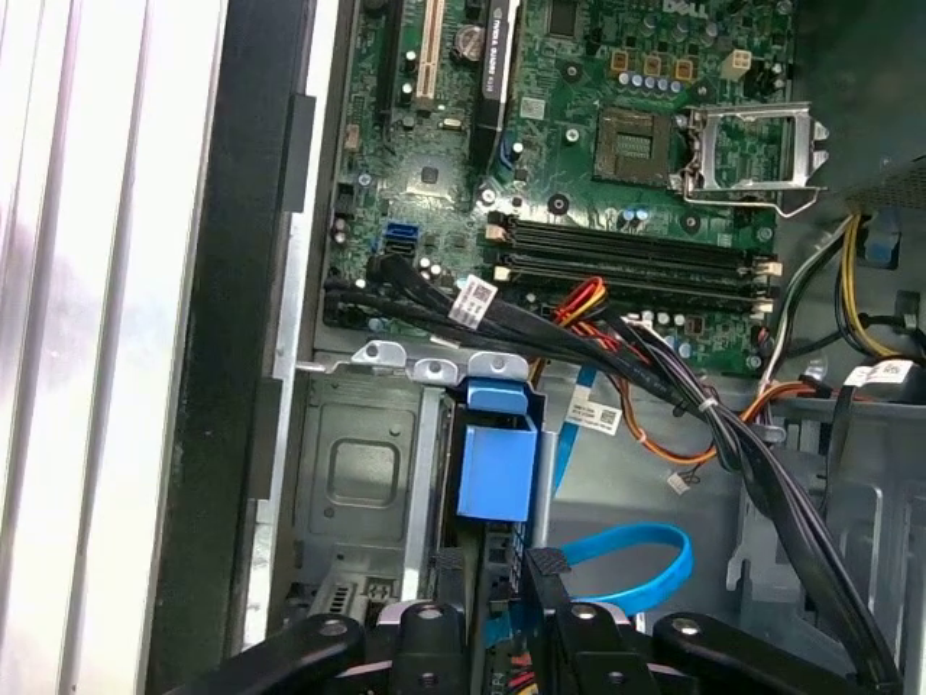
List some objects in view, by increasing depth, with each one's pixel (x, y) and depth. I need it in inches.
- blue flat cable: [498, 630]; 6.1 in
- blue plastic latch: [489, 396]; 6.4 in
- blue plastic latch: [498, 464]; 6.5 in
- blue flat cable: [634, 601]; 6.9 in
- black cable bundle: [646, 361]; 10.2 in
- blue flat cable: [567, 436]; 10.7 in
- yellow cable: [786, 388]; 11.5 in
- yellow cable: [848, 261]; 11.8 in
- green motherboard: [534, 149]; 12.3 in
- metal CPU socket bracket: [701, 184]; 12.3 in

